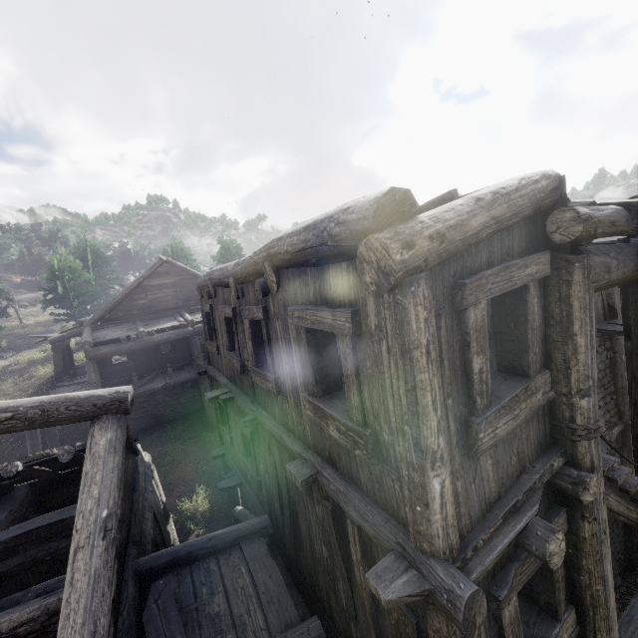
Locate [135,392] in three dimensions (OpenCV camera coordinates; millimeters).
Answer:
(-8644, 3444, 14992)

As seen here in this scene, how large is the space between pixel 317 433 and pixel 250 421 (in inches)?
93.5

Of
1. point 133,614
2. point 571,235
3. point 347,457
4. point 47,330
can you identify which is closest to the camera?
point 571,235

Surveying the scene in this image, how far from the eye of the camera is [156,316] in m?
17.6

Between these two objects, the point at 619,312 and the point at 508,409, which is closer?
the point at 508,409

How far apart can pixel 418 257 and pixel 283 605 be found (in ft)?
17.2

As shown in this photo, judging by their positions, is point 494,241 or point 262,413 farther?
point 262,413

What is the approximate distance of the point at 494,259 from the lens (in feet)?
9.48

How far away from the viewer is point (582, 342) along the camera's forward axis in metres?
3.29

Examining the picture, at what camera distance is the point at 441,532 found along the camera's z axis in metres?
2.54

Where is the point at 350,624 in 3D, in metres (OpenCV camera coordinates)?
(0.42, 4.07, 4.25)

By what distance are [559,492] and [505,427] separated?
1.37 m

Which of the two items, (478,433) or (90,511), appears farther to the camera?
(90,511)

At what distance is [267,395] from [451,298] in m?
3.97

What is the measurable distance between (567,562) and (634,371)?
2871 millimetres

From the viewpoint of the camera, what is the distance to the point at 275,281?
13.9 feet

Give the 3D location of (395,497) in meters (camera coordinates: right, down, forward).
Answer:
(0.69, 1.62, 2.89)

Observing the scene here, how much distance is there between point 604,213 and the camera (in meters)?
2.98

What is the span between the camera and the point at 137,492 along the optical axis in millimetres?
6898

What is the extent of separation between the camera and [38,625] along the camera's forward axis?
14.7 feet

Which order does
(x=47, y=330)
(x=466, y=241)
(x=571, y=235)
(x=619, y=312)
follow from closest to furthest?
(x=466, y=241), (x=571, y=235), (x=619, y=312), (x=47, y=330)

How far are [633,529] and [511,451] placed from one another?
10860 millimetres

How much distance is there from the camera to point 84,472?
418 centimetres
